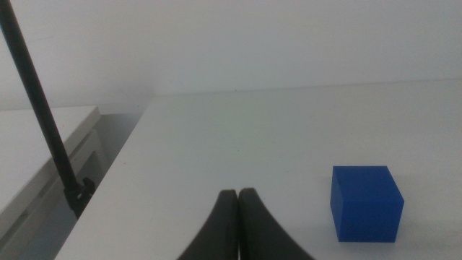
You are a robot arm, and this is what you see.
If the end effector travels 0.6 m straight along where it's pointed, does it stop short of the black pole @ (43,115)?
No
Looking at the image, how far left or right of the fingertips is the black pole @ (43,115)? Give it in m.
left 0.236
